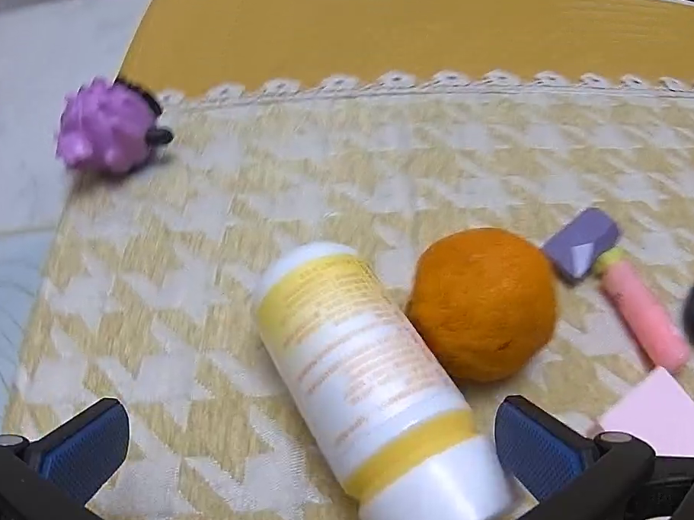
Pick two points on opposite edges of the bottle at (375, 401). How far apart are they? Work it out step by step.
Real size ≈ 4.2 cm
Edges: (314, 436), (439, 365)
Size in pixels = √((439 - 314)² + (436 - 365)²) = 144 px
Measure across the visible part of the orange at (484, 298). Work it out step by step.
Real size ≈ 5.1 cm
Edges: (440, 239), (530, 359)
Size in pixels = √((530 - 440)² + (359 - 239)²) = 150 px
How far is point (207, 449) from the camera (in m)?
0.188
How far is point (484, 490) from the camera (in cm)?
13.3
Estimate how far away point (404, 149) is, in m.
0.288
